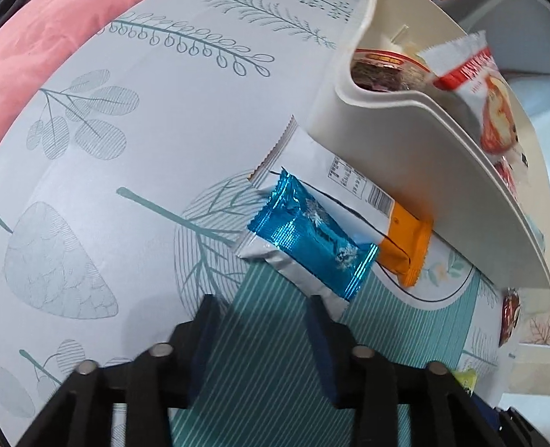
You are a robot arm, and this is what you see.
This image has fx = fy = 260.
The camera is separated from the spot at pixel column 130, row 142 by 130 millimetres.
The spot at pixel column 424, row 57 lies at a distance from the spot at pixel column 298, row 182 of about 91 millimetres.
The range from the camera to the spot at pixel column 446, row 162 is 111 millimetres.
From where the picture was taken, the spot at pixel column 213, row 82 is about 155 millimetres away.
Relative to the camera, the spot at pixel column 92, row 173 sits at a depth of 120 millimetres.
